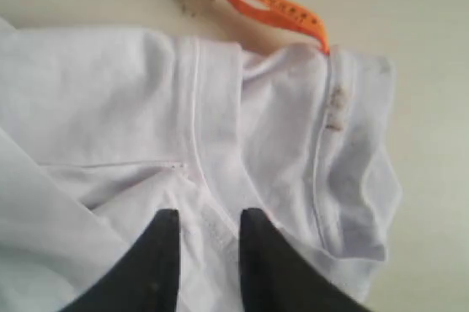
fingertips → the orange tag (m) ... 0.09
